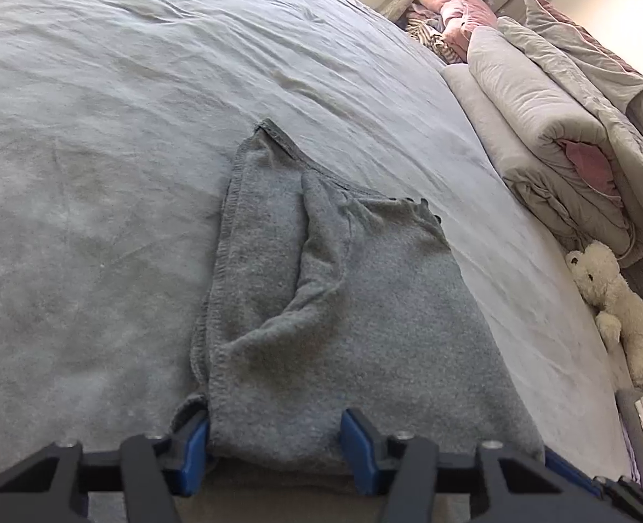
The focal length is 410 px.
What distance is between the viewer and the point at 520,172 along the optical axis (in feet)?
2.424

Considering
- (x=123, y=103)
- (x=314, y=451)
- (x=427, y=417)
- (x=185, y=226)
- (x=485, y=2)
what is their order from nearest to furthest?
1. (x=314, y=451)
2. (x=427, y=417)
3. (x=185, y=226)
4. (x=123, y=103)
5. (x=485, y=2)

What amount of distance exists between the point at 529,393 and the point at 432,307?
0.660ft

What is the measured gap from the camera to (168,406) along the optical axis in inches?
5.91

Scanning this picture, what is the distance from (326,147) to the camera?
0.364 metres

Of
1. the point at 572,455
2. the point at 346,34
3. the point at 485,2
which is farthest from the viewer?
the point at 485,2

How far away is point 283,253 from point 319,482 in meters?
0.113

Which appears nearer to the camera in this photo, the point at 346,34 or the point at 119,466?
the point at 119,466

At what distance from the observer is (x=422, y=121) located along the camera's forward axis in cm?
63.6

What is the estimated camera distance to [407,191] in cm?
41.9

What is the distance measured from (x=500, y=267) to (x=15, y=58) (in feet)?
1.738

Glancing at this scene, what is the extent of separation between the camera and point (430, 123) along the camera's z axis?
654 millimetres

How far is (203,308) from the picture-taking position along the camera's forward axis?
0.186 m

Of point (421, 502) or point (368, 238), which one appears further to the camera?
point (368, 238)

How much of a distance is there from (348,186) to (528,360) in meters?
0.268

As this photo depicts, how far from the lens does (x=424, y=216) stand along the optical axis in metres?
0.325

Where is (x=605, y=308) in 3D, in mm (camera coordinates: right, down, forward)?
(576, 68, 676)

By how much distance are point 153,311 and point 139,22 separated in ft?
1.030

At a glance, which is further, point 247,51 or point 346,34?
point 346,34

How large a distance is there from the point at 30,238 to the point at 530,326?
1.621 feet

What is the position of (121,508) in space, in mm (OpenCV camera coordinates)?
(-69, 84, 111)

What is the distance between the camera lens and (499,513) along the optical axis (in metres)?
0.059

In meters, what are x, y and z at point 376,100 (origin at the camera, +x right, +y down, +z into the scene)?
(0.081, -0.229, 0.549)
